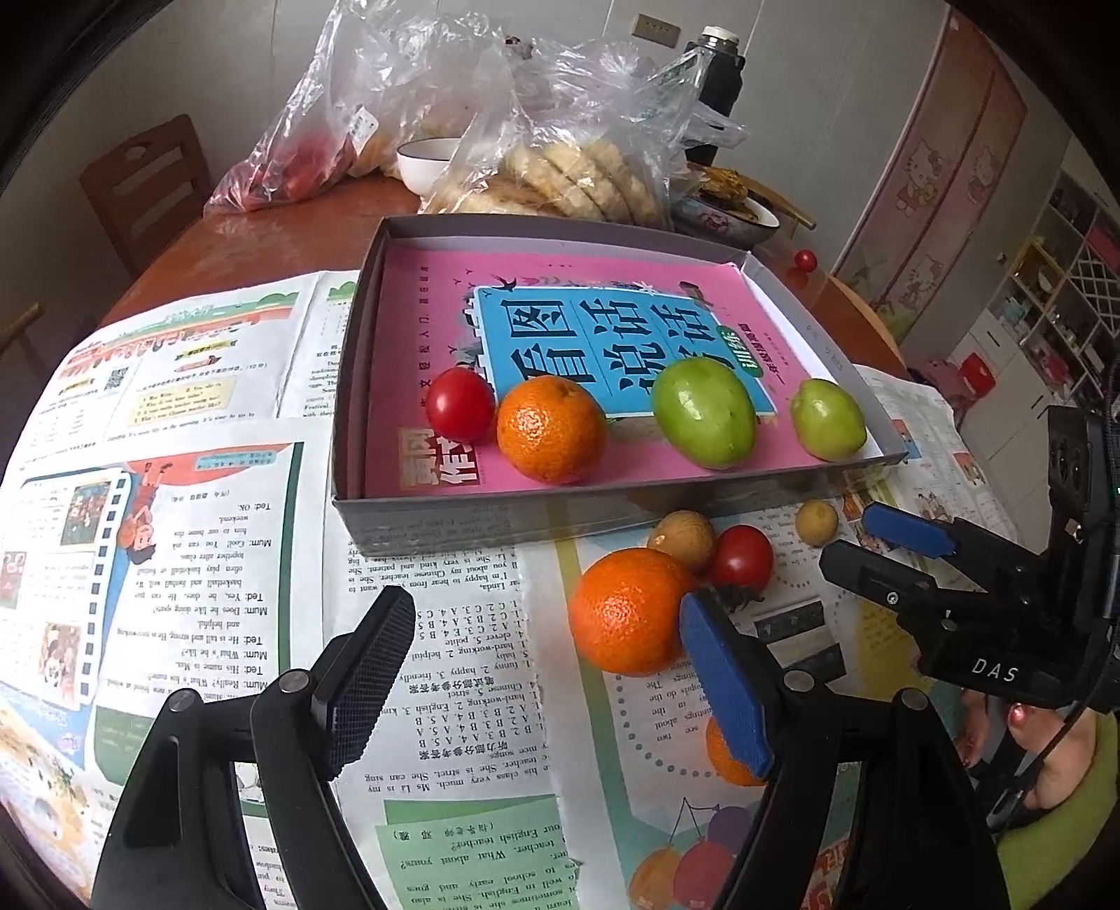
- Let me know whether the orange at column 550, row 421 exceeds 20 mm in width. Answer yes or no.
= yes
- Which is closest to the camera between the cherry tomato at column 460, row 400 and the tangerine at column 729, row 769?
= tangerine
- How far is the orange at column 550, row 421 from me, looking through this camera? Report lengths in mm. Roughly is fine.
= 151
